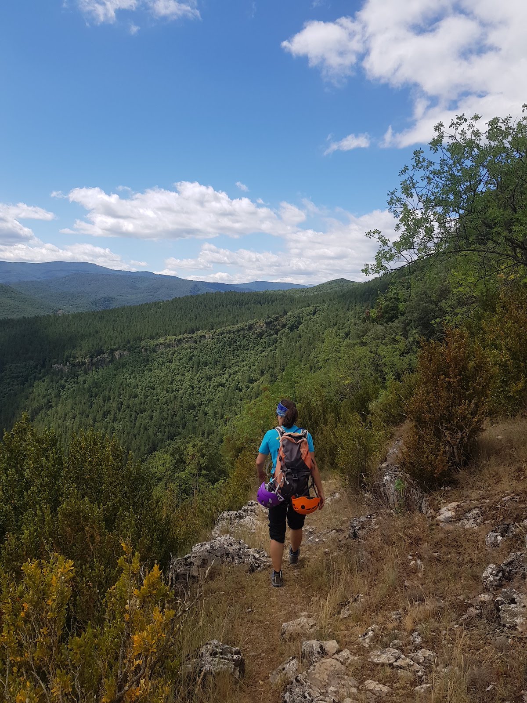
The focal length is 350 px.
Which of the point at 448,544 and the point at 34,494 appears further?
the point at 34,494

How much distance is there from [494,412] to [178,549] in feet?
18.7

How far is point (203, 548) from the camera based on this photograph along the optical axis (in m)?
5.14

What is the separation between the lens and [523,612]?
263 centimetres

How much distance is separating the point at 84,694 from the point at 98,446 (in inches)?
179

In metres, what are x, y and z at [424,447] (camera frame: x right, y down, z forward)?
(2.31, 1.39, 5.04)

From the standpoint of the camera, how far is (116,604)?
2.34 metres

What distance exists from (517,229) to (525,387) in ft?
10.6

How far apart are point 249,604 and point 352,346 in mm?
27426

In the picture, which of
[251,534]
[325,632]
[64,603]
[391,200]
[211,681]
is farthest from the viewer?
[391,200]

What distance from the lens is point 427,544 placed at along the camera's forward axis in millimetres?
3986

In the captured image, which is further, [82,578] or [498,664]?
[82,578]

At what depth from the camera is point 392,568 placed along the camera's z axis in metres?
3.83

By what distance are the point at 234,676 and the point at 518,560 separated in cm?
266

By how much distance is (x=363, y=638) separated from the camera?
3.08 m

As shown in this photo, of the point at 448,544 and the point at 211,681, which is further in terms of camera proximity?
the point at 448,544

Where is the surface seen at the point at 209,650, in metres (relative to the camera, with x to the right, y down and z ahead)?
(-0.47, 2.59, 3.03)

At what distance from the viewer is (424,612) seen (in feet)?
10.0

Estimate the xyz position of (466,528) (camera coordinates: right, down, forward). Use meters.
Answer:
(2.31, 2.01, 3.97)

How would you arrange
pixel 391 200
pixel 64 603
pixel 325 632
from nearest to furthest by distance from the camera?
pixel 64 603 < pixel 325 632 < pixel 391 200

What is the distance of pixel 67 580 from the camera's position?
2613 mm

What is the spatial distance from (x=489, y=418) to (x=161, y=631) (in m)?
6.56

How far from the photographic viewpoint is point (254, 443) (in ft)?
72.4
